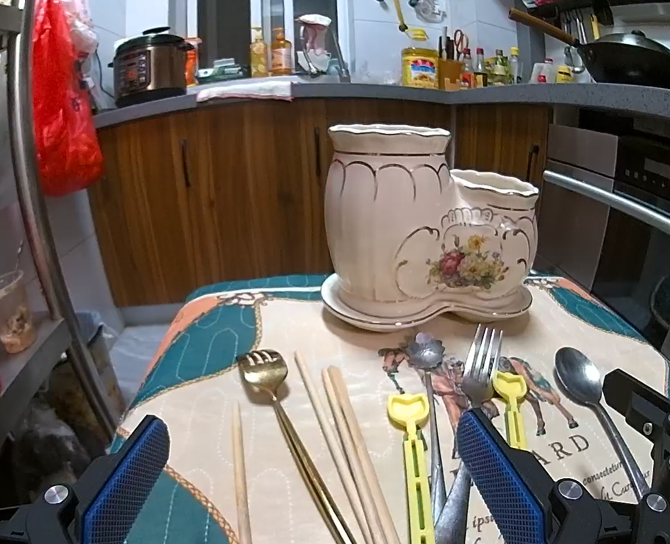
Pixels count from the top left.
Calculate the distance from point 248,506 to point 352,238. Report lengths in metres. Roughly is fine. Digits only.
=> 0.17
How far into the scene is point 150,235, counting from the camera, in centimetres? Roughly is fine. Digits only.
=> 107
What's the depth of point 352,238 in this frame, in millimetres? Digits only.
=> 236
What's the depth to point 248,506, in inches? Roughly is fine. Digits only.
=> 5
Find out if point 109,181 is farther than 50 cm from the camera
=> Yep.
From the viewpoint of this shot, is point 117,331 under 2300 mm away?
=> Yep.
